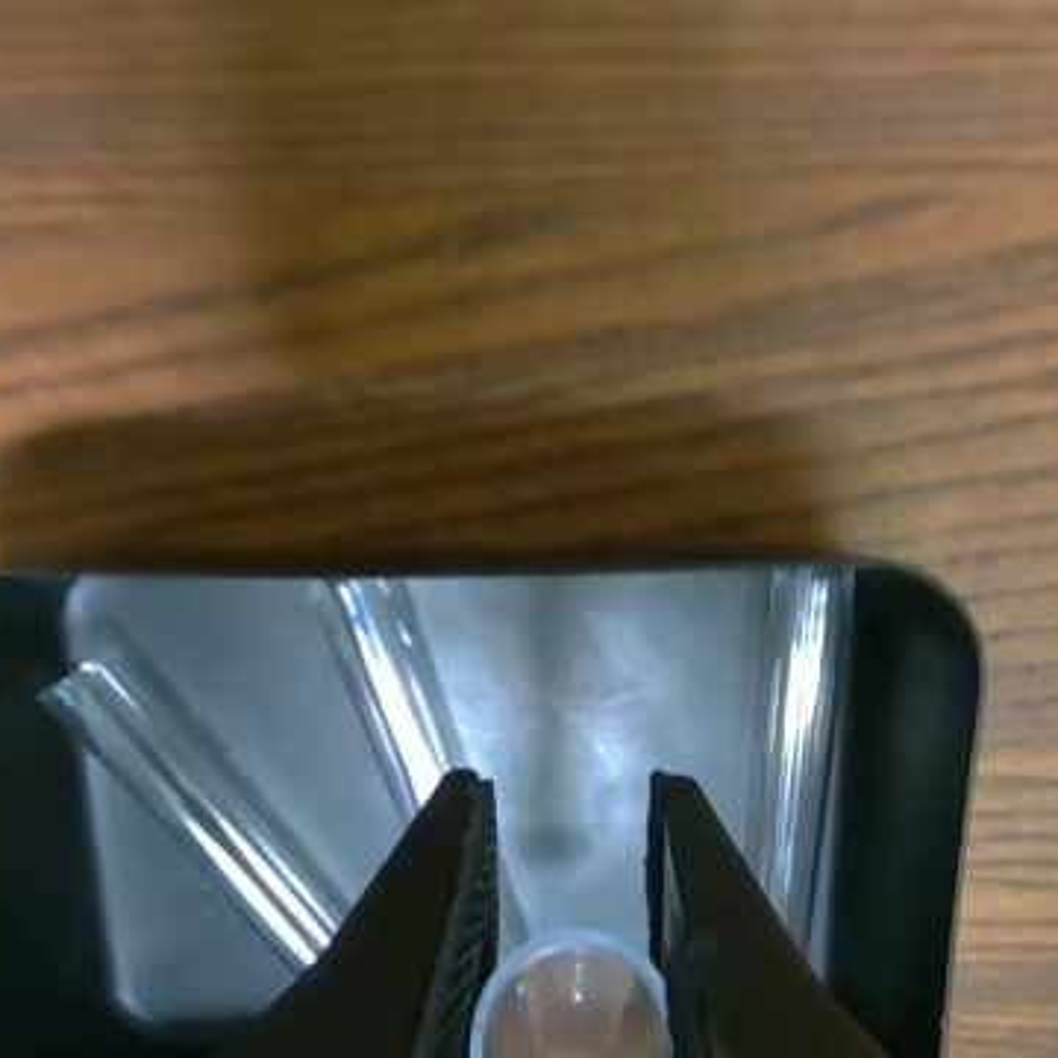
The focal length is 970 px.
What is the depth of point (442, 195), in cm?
18.6
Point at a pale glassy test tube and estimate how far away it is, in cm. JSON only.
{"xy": [121, 715], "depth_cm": 20.4}
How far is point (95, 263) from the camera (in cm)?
18.8
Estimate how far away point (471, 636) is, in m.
0.203
